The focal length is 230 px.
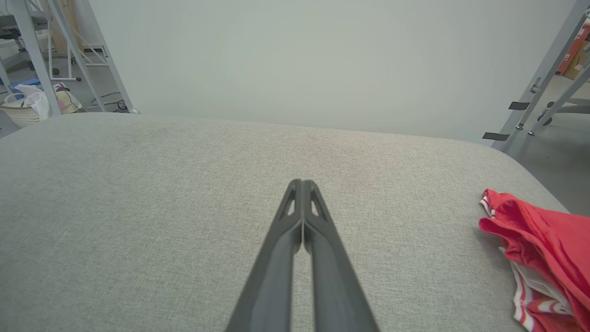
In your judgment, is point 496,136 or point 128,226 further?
point 496,136

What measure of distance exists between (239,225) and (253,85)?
1.643 feet

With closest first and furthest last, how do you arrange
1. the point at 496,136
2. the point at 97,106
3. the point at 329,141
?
1. the point at 329,141
2. the point at 496,136
3. the point at 97,106

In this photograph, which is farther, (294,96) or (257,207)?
(294,96)

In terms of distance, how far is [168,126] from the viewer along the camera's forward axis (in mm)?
458

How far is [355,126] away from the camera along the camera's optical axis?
26.58 inches

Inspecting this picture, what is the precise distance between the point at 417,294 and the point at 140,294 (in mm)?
260

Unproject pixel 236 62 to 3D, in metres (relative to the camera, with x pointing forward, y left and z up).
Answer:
(0.629, 0.162, 0.284)

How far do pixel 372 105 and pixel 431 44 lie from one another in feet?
0.63

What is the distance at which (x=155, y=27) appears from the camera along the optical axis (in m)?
0.61

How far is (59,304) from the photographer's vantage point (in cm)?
19.9

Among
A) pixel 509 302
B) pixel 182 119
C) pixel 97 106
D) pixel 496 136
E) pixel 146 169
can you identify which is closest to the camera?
pixel 509 302

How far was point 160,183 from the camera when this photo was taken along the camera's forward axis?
12.35 inches

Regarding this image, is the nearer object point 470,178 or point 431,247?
point 431,247

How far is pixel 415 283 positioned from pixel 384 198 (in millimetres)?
112

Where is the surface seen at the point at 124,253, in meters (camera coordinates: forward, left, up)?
(0.235, 0.180, -0.095)

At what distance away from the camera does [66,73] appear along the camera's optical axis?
2017 millimetres

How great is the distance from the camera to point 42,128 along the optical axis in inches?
18.34

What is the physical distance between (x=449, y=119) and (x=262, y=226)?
0.61 m

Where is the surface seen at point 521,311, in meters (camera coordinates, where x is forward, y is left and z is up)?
(0.193, -0.207, -0.134)

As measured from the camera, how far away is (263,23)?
1.819 feet

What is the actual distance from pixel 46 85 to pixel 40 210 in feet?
3.68

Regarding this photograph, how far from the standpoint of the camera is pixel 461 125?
0.62 metres
